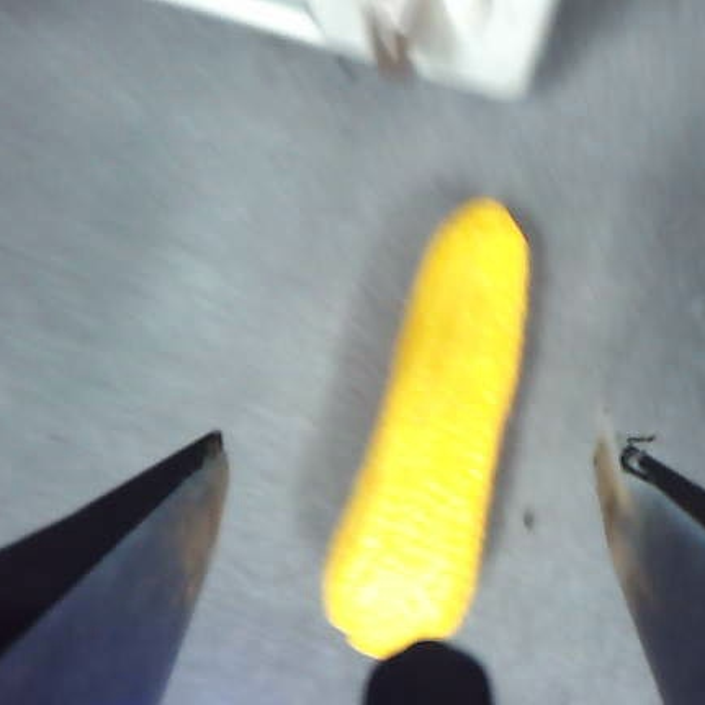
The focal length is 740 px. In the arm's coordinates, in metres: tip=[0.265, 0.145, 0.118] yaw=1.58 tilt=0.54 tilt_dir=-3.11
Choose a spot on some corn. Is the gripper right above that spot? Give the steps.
Corn: pixel (435, 429)
Going straight down, the gripper lands at: (417, 447)
Offset right in the image ≈ 0.006 m
Offset up in the image ≈ 0.005 m
Image right, in the arm's axes = (cos(yaw), sin(yaw)) = (cos(1.58), sin(1.58)) = (-0.009, 1.000)
Image up, in the arm's axes = (-sin(yaw), cos(yaw)) = (-1.000, -0.009)
Move = offset right × image right + offset up × image up = 0.006 × (-0.009, 1.000) + 0.005 × (-1.000, -0.009) = (-0.005, 0.006) m
New position = tip + move = (0.265, 0.145) + (-0.005, 0.006) = (0.260, 0.151) m
Length of the move = √((-0.005)² + 0.006²) = 0.008 m
Lined up (within 0.02 m)? 0.008 < 0.02, so yes
